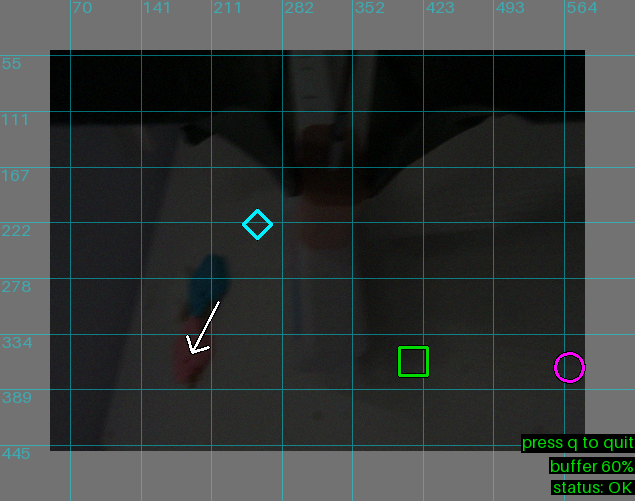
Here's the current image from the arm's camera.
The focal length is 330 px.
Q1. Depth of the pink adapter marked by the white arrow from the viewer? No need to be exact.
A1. about 0.35 m

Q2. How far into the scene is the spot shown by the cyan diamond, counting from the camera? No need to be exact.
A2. about 0.34 m

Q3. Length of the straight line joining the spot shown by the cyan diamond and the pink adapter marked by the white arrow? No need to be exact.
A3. about 0.16 m

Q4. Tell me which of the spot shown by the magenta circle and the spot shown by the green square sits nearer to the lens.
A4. the spot shown by the magenta circle

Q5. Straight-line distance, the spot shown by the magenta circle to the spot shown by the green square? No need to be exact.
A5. about 0.07 m

